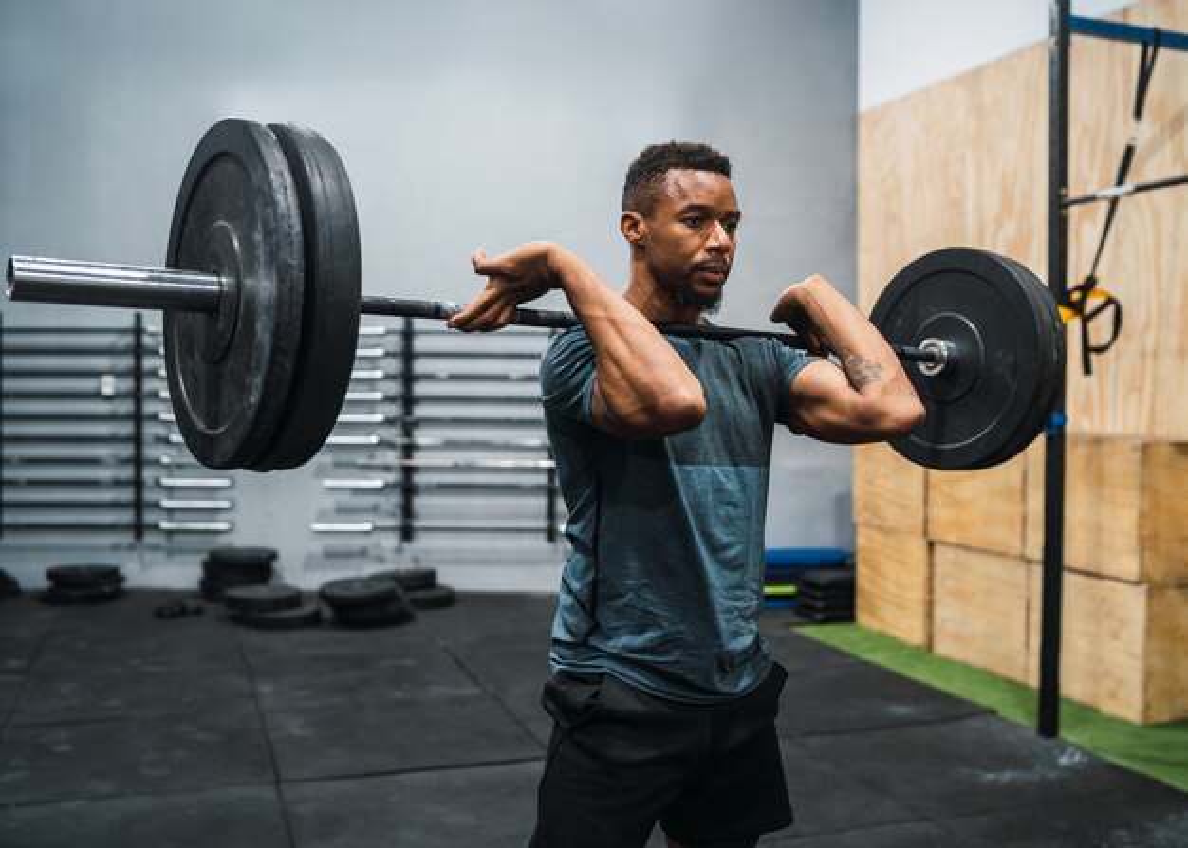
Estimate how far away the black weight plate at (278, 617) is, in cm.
477.3
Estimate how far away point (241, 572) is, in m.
5.281
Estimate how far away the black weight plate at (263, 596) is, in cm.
486.3
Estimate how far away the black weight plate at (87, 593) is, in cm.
518.4
